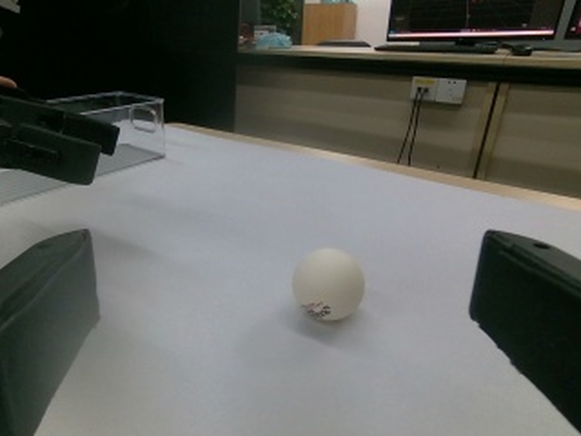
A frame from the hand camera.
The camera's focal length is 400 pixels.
The ball has a width of 3.8 centimetres.
